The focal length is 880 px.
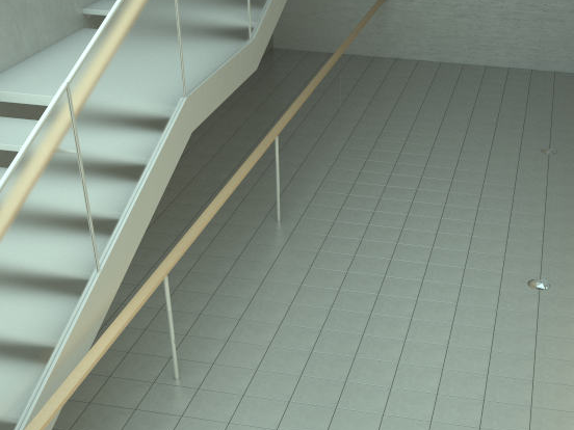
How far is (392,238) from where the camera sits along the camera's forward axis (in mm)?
8183

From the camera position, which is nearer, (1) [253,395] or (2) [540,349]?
(1) [253,395]

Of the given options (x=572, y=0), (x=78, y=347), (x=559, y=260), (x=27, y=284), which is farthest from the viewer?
(x=572, y=0)

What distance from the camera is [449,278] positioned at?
24.5ft

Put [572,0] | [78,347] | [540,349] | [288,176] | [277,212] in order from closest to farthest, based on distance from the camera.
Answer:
[78,347]
[540,349]
[277,212]
[288,176]
[572,0]

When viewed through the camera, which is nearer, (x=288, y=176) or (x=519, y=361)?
(x=519, y=361)

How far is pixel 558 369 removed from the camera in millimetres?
6187

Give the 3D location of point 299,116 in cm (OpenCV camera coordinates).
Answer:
(17, -112, 1125)

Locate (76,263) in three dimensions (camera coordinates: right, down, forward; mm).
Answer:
(-1124, 273, 4913)

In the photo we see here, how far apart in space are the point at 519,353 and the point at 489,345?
0.24 meters

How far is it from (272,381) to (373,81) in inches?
283

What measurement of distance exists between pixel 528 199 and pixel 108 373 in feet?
15.6

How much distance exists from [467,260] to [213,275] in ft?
7.22

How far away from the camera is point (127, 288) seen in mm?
7363

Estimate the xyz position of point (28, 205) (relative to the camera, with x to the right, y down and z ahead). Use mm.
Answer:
(-1216, -24, 4426)

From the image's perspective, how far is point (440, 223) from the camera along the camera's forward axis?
8.46 metres

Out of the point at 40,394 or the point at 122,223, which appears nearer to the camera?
the point at 40,394

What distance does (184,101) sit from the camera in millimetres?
6292

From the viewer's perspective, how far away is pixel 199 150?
10224 millimetres

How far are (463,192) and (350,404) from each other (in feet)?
12.7

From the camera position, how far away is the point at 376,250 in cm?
795

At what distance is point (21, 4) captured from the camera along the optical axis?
7.32m

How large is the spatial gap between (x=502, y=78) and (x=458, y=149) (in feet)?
9.54
